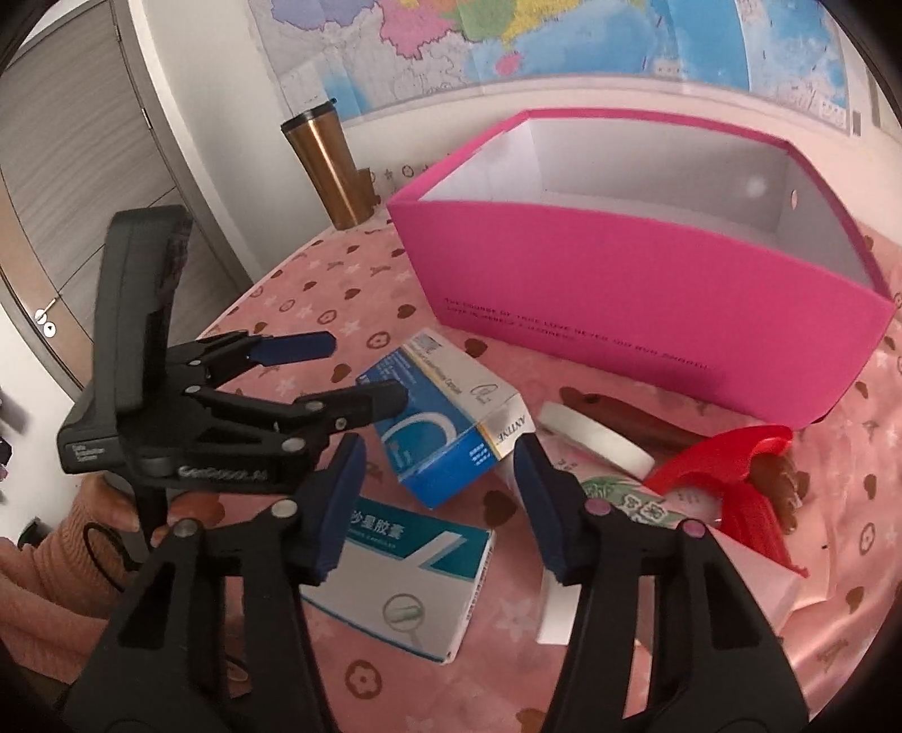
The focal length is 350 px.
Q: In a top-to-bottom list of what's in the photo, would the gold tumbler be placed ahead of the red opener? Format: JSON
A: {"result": "yes"}
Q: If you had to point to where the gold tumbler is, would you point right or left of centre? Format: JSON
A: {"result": "left"}
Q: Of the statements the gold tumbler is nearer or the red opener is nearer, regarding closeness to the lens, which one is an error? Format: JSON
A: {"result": "the gold tumbler is nearer"}
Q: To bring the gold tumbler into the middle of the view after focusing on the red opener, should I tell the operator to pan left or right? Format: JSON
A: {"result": "left"}
